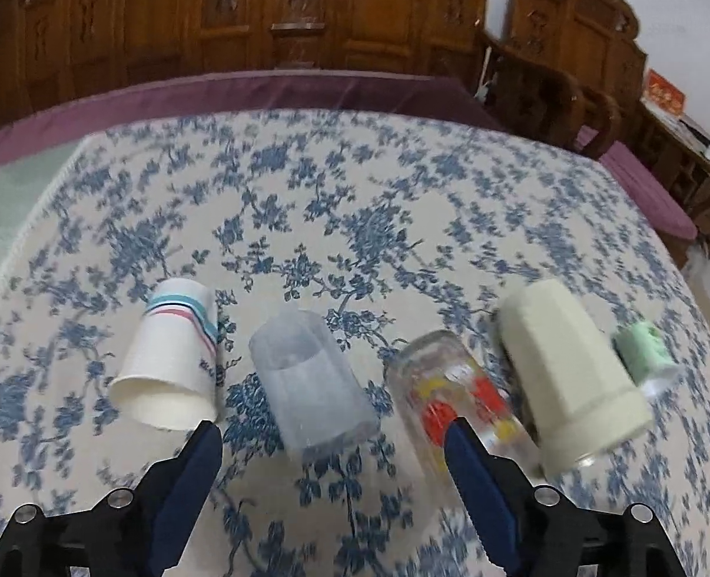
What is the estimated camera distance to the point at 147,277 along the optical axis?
28.5cm

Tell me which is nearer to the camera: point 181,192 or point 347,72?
point 181,192

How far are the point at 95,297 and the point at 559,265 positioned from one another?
0.480 m

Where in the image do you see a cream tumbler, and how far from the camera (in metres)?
(568,375), 0.201 metres

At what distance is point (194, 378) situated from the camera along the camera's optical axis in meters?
0.183

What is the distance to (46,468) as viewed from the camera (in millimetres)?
167

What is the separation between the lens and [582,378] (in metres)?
0.193

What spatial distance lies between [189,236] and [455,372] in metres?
0.267

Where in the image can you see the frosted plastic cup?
(310,384)

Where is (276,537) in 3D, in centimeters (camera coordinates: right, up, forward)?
(-4.7, -15.0, 17.8)

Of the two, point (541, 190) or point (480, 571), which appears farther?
point (541, 190)

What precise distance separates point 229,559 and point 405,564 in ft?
0.363

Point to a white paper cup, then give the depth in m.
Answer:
(171, 363), 0.177 m

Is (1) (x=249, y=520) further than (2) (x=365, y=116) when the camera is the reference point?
No

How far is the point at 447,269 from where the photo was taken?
33.5cm

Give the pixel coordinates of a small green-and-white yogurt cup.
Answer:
(644, 351)

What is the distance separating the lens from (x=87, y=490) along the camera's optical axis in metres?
0.168

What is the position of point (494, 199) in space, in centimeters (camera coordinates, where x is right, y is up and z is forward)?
(17.7, 11.6, 42.7)

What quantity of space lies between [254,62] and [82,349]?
3.403 ft

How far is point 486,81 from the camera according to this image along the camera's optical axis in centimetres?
94.4

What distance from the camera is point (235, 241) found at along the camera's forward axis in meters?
0.324

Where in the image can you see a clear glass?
(459, 401)
